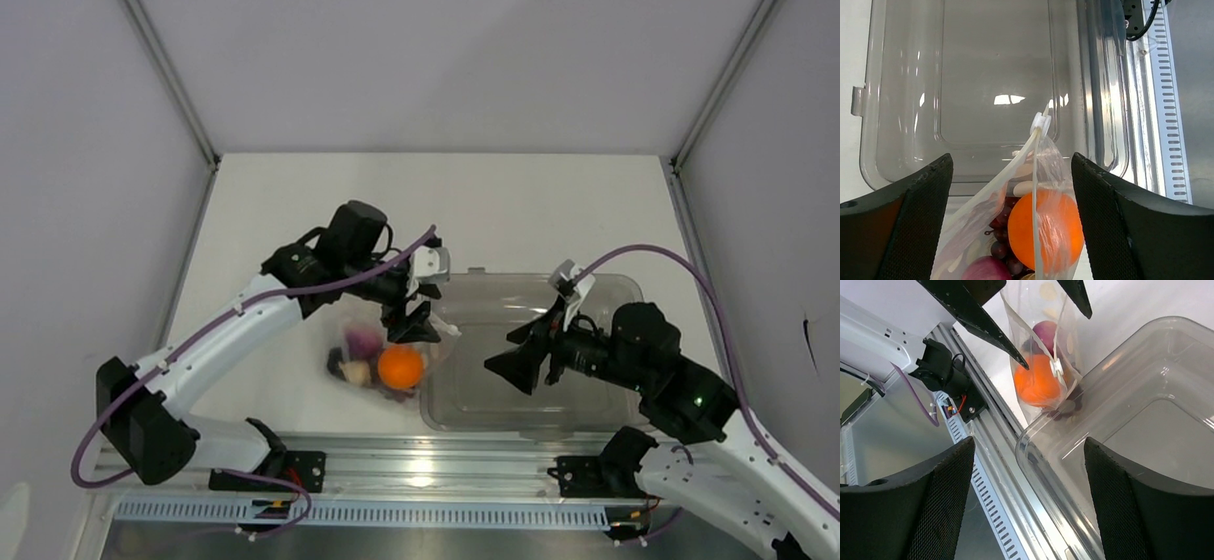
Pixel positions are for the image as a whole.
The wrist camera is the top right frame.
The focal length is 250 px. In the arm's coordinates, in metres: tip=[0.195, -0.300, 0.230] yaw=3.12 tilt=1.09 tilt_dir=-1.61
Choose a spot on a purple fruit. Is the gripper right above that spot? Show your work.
Purple fruit: at (991, 268)
Spot straight below the gripper: (1009, 172)
Offset right in the image ≈ -0.021 m
Offset up in the image ≈ -0.105 m
Image right, in the arm's axes = (cos(yaw), sin(yaw)) = (cos(3.12), sin(3.12)) = (-1.000, 0.022)
Image up, in the arm's axes = (-sin(yaw), cos(yaw)) = (-0.022, -1.000)
Move = offset right × image right + offset up × image up = -0.021 × (-1.000, 0.022) + (-0.105) × (-0.022, -1.000) = (0.023, 0.105) m
Target = tip + move = (0.195, -0.300) + (0.023, 0.105) = (0.218, -0.195) m
Length of the move = √(0.023² + 0.105²) = 0.107 m
Lined up (within 0.02 m)? 0.107 ≥ 0.02, so no
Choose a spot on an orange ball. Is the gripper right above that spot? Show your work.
Orange ball: at (1045, 229)
Spot straight below the gripper: (1009, 172)
Offset right in the image ≈ 0.031 m
Offset up in the image ≈ -0.055 m
Image right, in the arm's axes = (cos(yaw), sin(yaw)) = (cos(3.12), sin(3.12)) = (-1.000, 0.022)
Image up, in the arm's axes = (-sin(yaw), cos(yaw)) = (-0.022, -1.000)
Move = offset right × image right + offset up × image up = 0.031 × (-1.000, 0.022) + (-0.055) × (-0.022, -1.000) = (-0.030, 0.056) m
Target = tip + move = (0.195, -0.300) + (-0.030, 0.056) = (0.165, -0.244) m
Length of the move = √((-0.030)² + 0.056²) = 0.064 m
Lined up (within 0.02 m)? 0.064 ≥ 0.02, so no
